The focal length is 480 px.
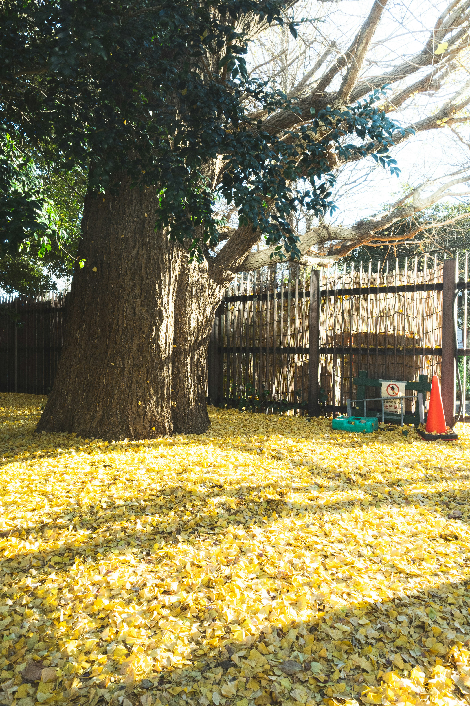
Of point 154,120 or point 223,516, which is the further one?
point 154,120

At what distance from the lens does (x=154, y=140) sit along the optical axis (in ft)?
12.7

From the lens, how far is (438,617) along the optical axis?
2.25 m

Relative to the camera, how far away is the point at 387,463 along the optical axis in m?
4.97

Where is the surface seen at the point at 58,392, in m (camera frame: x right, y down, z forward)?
(-2.09, 0.47, 5.76)

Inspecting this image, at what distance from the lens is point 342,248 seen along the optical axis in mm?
11294

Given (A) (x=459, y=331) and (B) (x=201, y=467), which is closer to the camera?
(B) (x=201, y=467)

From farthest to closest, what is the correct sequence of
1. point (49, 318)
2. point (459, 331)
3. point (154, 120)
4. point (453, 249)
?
1. point (459, 331)
2. point (453, 249)
3. point (49, 318)
4. point (154, 120)

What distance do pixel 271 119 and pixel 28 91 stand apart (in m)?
3.36

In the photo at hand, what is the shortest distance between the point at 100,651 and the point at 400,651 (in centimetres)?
124

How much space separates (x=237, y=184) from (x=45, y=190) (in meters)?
3.92

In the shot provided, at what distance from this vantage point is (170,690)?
179cm

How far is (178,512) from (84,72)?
12.1 feet

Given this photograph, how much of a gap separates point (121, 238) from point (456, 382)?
21.1 feet

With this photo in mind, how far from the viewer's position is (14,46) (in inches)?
145

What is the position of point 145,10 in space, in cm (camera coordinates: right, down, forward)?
(-62, -238, 337)

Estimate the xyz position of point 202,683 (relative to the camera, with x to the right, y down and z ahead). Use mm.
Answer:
(-121, 1240, 1824)

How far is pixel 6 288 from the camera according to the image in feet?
48.3

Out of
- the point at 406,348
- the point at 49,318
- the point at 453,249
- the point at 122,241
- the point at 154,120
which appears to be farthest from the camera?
the point at 453,249

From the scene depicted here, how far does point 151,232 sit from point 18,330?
305 inches

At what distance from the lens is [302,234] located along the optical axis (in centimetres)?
1146

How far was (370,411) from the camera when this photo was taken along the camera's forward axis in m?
7.41
